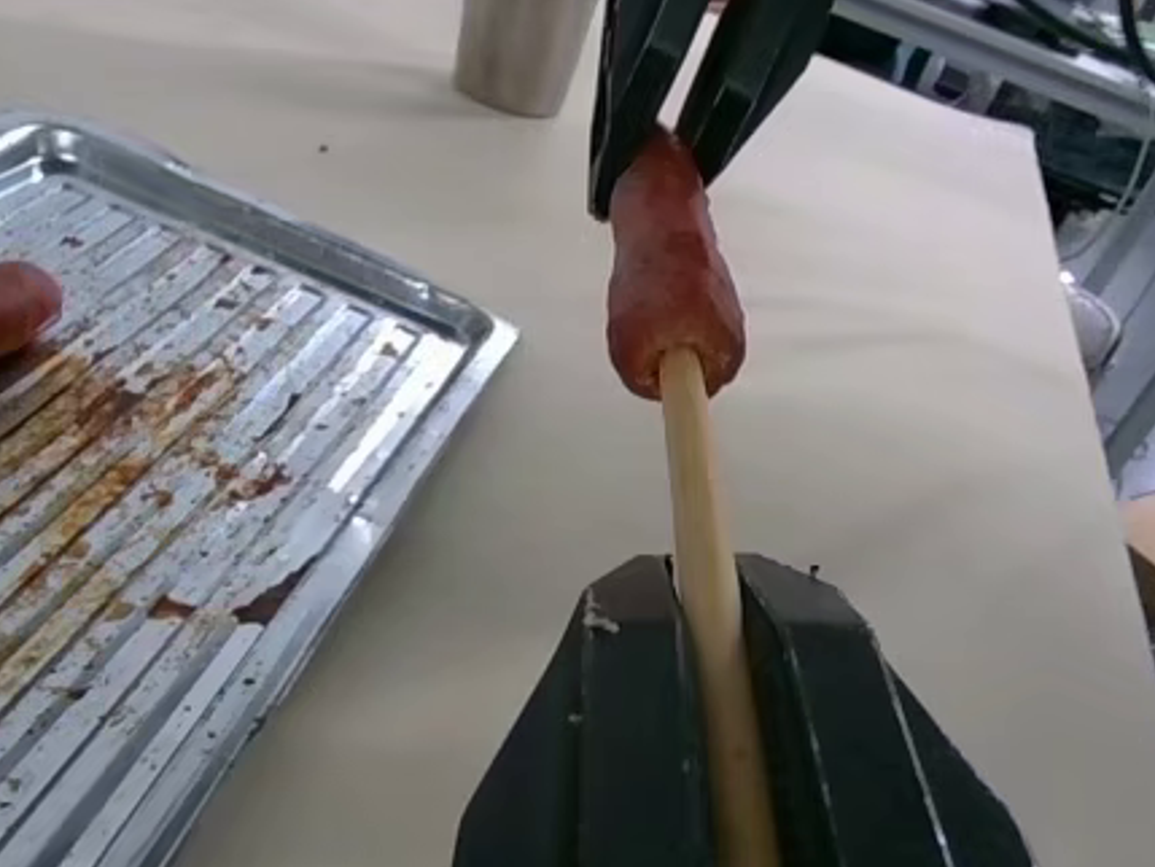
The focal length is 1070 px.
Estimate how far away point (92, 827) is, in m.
0.141
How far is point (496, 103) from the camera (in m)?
0.435
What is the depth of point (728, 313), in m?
0.130
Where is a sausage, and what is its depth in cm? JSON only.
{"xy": [671, 292], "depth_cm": 12.8}
